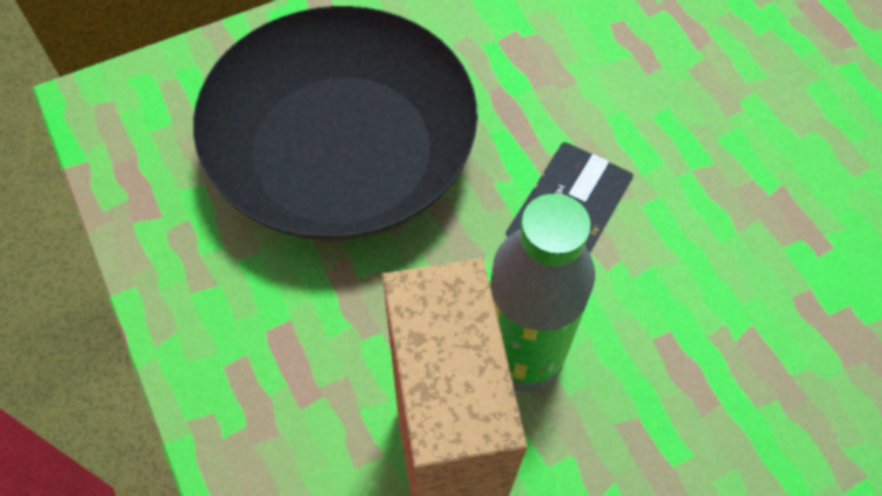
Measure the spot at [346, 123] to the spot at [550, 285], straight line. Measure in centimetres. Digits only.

24.4

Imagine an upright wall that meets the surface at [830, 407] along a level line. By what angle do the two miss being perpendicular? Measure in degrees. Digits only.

0

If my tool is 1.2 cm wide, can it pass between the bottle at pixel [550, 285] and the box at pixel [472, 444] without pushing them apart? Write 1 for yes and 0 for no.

1

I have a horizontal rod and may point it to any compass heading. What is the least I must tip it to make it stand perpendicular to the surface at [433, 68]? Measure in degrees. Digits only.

37

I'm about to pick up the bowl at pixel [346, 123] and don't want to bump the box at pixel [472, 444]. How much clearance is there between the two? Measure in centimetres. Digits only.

9.6

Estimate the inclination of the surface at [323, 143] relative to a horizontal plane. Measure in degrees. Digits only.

0

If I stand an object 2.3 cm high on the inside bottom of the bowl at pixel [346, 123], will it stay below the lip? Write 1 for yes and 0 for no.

1

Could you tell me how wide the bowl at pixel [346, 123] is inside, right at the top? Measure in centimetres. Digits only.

17.7

